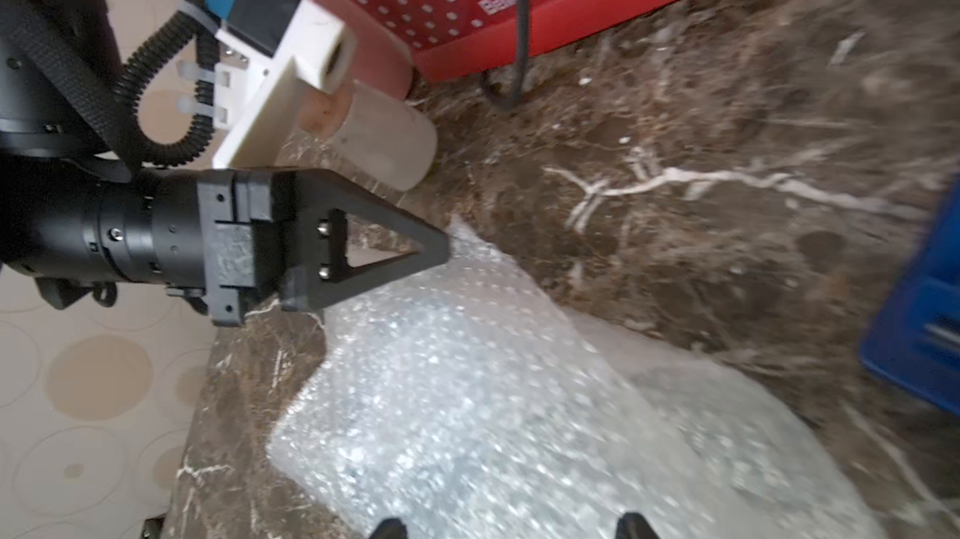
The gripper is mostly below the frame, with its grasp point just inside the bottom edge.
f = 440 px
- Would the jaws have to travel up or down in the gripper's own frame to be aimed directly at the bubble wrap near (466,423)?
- Down.
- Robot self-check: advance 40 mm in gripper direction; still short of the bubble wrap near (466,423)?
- Yes.
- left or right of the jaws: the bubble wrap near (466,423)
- Left.
